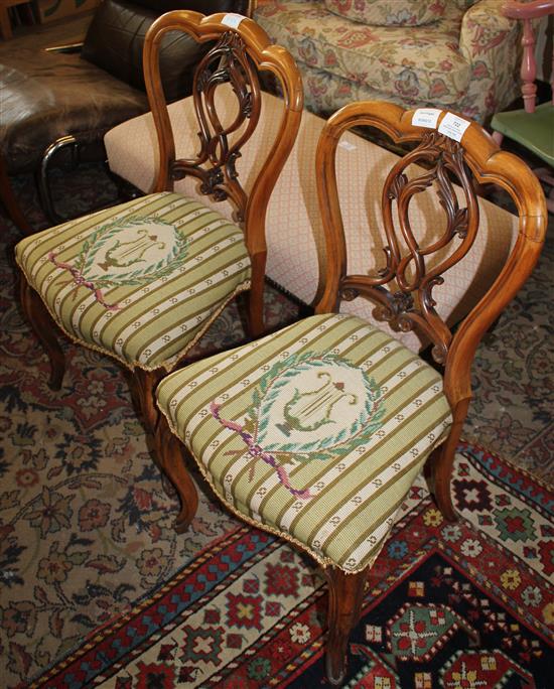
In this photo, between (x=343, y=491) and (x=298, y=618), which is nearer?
(x=343, y=491)

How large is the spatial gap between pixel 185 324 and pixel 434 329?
0.51m

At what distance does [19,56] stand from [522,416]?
2100 mm

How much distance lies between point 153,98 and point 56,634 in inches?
45.1

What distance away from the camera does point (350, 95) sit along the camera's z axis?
2498mm

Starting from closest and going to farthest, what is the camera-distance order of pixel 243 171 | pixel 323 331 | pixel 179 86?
pixel 323 331
pixel 243 171
pixel 179 86

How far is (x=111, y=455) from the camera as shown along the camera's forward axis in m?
1.61

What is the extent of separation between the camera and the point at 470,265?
4.78 ft

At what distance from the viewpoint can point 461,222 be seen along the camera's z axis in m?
1.04

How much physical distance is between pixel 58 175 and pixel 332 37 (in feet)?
3.76

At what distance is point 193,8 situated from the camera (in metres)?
2.10

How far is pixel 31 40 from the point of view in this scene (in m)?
3.25

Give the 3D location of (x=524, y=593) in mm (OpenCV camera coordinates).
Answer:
(508, 512, 1365)

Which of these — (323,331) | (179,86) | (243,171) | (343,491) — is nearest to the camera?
(343,491)

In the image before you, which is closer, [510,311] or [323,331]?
[323,331]

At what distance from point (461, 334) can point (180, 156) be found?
106 cm

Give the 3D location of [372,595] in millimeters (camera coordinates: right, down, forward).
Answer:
(195, 515, 1364)

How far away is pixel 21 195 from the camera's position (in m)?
2.42

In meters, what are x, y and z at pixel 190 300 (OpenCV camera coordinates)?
(-0.18, -0.09, 1.38)

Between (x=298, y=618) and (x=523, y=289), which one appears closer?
(x=298, y=618)

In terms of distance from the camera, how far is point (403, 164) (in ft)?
3.52

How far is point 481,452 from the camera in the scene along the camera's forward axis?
161 cm

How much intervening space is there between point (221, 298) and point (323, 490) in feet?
1.82
